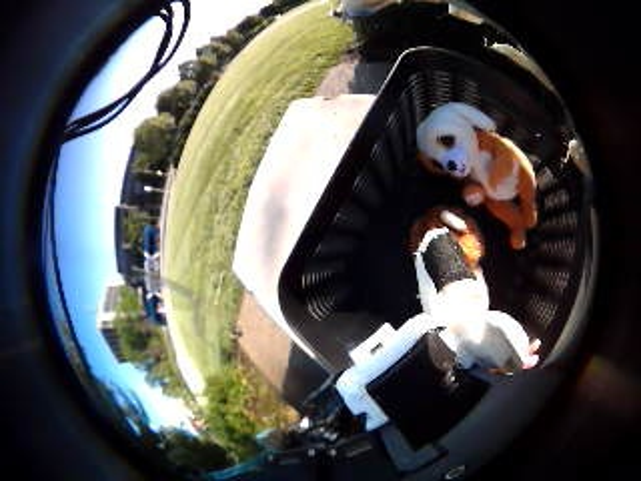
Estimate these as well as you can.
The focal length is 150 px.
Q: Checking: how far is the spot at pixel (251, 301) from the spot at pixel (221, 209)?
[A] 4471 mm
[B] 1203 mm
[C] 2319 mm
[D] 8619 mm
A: B
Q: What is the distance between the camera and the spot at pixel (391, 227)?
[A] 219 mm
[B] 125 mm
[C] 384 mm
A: A
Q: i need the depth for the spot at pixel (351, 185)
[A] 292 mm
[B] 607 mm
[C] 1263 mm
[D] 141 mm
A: D
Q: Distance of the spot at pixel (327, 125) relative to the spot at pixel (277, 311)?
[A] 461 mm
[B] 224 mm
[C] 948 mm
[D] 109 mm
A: A
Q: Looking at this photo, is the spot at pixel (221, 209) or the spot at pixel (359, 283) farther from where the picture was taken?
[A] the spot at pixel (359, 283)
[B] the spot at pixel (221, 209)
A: B
